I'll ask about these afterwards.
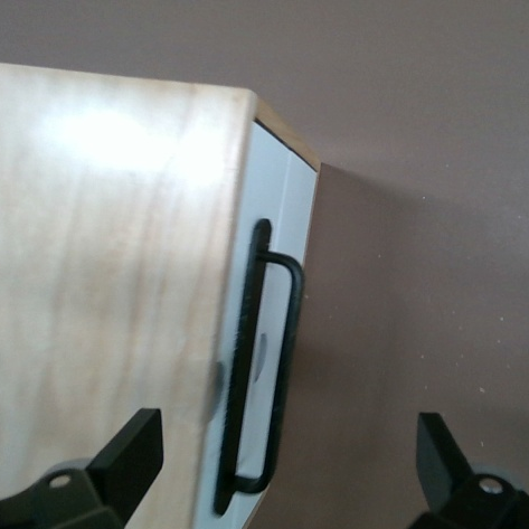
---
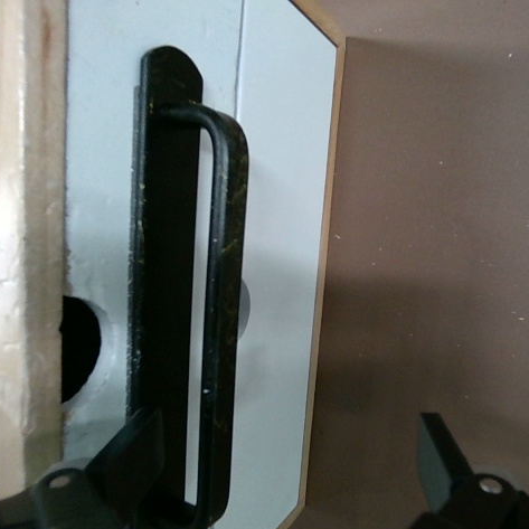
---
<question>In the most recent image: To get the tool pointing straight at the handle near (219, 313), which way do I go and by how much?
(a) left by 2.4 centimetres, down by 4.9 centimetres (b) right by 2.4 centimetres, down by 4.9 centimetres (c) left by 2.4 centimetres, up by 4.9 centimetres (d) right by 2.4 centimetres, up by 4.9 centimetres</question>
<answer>(c)</answer>
